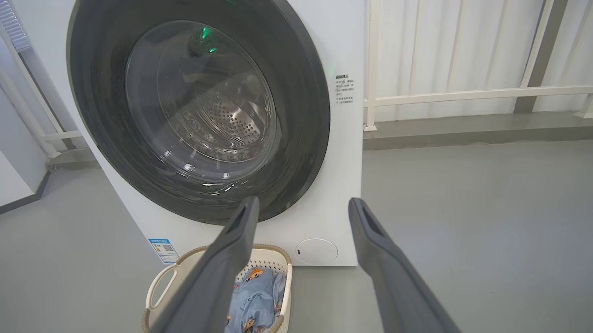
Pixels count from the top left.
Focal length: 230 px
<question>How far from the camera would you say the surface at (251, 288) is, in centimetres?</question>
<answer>Depth: 46.1 cm.</answer>
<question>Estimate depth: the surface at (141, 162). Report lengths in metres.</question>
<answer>Its depth is about 0.469 m.</answer>
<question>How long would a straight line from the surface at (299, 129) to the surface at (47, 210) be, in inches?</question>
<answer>About 54.5 in, straight-line.</answer>
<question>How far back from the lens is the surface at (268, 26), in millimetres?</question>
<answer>About 306 mm from the camera.</answer>
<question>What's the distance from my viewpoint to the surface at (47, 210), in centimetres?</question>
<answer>The camera is 104.5 cm from the surface at (47, 210).</answer>
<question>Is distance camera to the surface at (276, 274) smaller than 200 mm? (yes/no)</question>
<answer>No.</answer>
